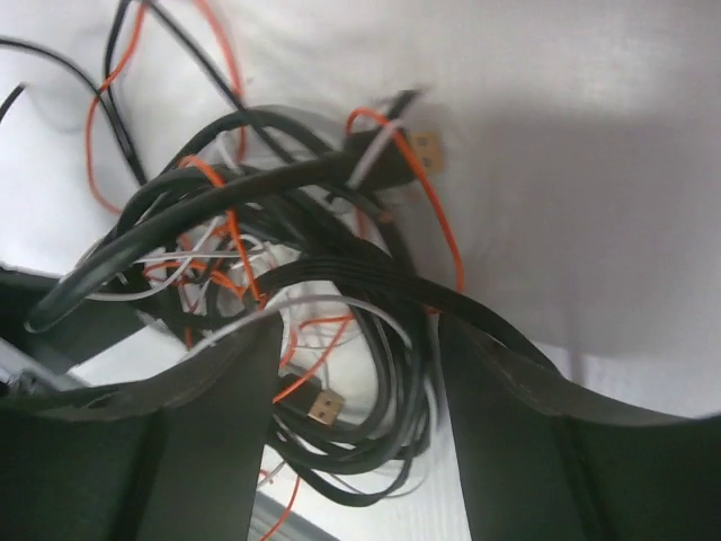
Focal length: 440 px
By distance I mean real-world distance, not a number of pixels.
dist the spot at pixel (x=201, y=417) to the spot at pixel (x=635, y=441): 71 mm
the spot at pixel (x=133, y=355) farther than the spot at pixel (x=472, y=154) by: 199 mm
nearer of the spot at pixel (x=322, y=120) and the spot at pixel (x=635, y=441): the spot at pixel (x=635, y=441)
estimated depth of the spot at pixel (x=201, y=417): 83 mm
